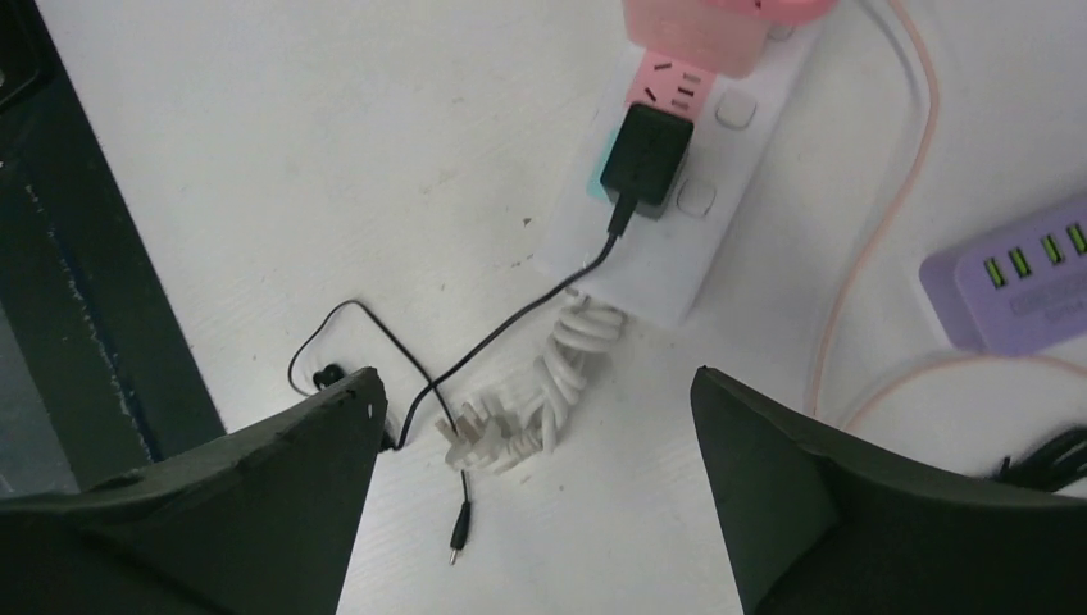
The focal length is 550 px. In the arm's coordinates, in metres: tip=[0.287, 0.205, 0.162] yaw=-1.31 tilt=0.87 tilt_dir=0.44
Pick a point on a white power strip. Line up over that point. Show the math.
White power strip: at (646, 281)
Spot straight below the gripper: (593, 333)
Gap right in the image ≈ 0.025 m
Gap up in the image ≈ 0.025 m
Image right, in the arm's axes = (cos(yaw), sin(yaw)) = (cos(-1.31), sin(-1.31)) = (0.258, -0.966)
Image up, in the arm's axes = (-sin(yaw), cos(yaw)) = (0.966, 0.258)
Move = gap right × image right + gap up × image up = 0.025 × (0.258, -0.966) + 0.025 × (0.966, 0.258) = (0.031, -0.018) m
New position = tip + move = (0.287, 0.205) + (0.031, -0.018) = (0.318, 0.187) m
Length of the move = √(0.031² + (-0.018)²) = 0.036 m
Already lined up (within 0.02 m)? 0.036 ≥ 0.02, so no
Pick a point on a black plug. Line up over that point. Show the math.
Black plug: at (640, 176)
Spot straight below the gripper: (593, 333)
Gap right in the image ≈ 0.025 m
Gap up in the image ≈ 0.064 m
Image right, in the arm's axes = (cos(yaw), sin(yaw)) = (cos(-1.31), sin(-1.31)) = (0.258, -0.966)
Image up, in the arm's axes = (-sin(yaw), cos(yaw)) = (0.966, 0.258)
Move = gap right × image right + gap up × image up = 0.025 × (0.258, -0.966) + 0.064 × (0.966, 0.258) = (0.068, -0.008) m
New position = tip + move = (0.287, 0.205) + (0.068, -0.008) = (0.355, 0.197) m
Length of the move = √(0.068² + (-0.008)²) = 0.068 m
Already lined up (within 0.02 m)? 0.068 ≥ 0.02, so no
